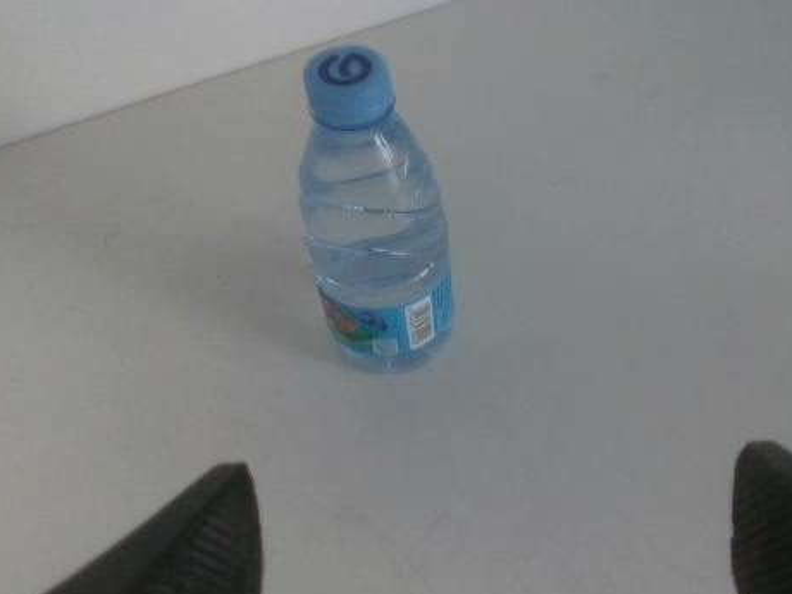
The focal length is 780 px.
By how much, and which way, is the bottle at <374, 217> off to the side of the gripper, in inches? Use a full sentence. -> Measured left/right from the fingertips, the bottle at <374, 217> sits 1.8 in to the left.
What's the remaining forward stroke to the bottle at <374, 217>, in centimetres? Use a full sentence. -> Only counting the approach direction, the bottle at <374, 217> is forward of the fingertip plane by 20.2 cm.
